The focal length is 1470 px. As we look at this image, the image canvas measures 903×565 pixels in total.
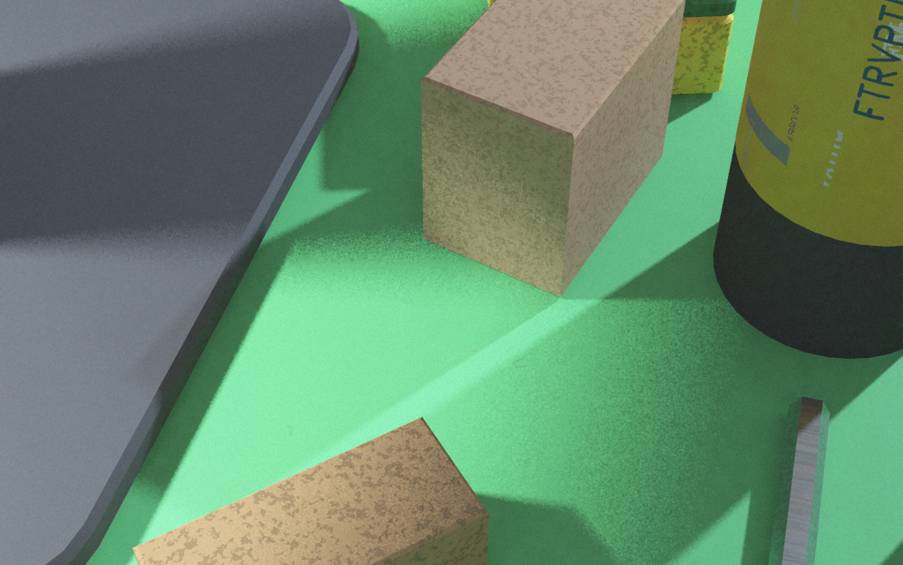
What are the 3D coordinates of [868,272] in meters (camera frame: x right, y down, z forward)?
(0.095, -0.002, 0.336)

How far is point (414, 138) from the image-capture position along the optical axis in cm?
41.1

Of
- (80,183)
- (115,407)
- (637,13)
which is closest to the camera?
(115,407)

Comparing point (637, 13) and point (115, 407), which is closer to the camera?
point (115, 407)

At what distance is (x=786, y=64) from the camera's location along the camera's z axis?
12.25 inches

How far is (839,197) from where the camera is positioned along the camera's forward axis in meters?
0.321

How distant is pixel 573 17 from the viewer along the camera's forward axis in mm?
359

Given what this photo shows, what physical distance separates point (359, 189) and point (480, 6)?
87 millimetres

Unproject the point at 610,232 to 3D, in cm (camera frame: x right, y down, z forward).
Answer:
(4.2, -1.3, 38.7)

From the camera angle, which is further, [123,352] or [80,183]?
[80,183]

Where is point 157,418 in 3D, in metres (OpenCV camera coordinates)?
(-0.068, 0.031, 0.337)

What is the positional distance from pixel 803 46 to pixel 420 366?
119mm

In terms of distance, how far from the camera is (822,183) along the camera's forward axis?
321 mm

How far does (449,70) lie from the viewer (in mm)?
345

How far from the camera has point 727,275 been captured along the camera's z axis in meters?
0.367

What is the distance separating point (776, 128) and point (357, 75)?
148mm

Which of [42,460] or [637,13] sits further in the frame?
[637,13]

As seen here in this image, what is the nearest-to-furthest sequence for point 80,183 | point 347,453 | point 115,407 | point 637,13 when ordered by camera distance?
point 347,453 < point 115,407 < point 637,13 < point 80,183

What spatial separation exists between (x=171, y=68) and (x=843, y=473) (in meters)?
0.214

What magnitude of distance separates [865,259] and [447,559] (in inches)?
4.62

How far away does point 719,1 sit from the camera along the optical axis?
0.398m

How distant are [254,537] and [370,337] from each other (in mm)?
81

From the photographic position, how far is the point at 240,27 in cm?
42.8
